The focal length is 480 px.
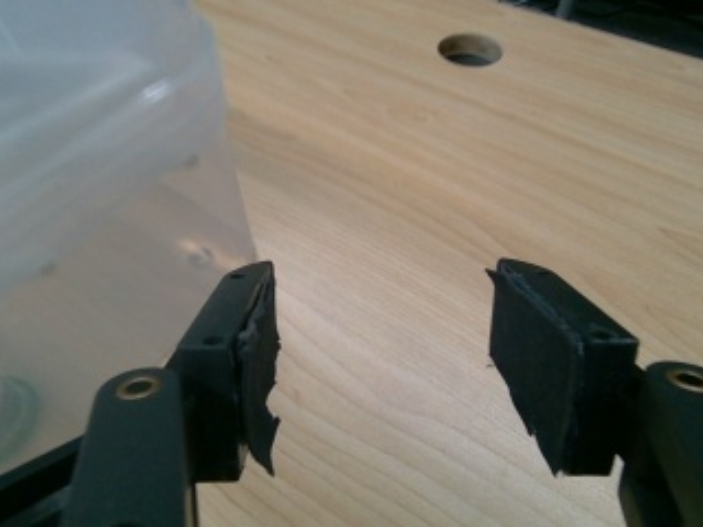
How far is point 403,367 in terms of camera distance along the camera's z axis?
211mm

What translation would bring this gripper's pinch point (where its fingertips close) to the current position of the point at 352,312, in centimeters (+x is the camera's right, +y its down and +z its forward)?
(-0.7, 1.7, 11.6)

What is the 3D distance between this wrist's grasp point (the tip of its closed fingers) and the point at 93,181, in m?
0.093

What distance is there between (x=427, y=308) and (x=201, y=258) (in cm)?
11.9

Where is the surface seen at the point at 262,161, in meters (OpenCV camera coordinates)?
(-0.055, -0.064, 0.296)

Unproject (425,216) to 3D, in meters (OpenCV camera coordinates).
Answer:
(0.041, -0.026, 0.266)

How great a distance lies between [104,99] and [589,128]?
0.289m

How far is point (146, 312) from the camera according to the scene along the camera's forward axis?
22.9 centimetres

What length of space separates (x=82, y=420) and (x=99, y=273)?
7.8 centimetres

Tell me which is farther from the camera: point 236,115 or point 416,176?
point 236,115

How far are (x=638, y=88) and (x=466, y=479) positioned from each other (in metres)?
0.303

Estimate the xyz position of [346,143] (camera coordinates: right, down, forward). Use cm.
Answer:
(-0.4, -7.6, 30.5)

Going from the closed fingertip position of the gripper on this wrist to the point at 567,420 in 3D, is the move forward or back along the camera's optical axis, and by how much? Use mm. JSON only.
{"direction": "back", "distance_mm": 40}

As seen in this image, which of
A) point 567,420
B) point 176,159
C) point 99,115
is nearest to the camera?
point 567,420

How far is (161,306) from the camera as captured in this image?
231 millimetres

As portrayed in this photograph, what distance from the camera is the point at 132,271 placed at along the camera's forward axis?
0.244 meters

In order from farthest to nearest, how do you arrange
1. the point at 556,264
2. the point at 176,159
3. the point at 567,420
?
the point at 556,264, the point at 176,159, the point at 567,420

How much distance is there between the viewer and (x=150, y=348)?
0.218m

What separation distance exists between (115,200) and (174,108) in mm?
35

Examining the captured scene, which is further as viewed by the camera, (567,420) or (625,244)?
(625,244)

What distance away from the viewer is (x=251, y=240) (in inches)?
10.05

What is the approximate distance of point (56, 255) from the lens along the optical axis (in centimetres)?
13.7

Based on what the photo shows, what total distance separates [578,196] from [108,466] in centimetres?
27.8

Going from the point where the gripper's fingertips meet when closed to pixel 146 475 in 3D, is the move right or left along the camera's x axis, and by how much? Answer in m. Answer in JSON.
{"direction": "left", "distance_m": 0.030}

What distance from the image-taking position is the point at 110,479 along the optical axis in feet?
0.169

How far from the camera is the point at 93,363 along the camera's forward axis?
213 mm

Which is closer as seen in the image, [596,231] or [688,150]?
[596,231]
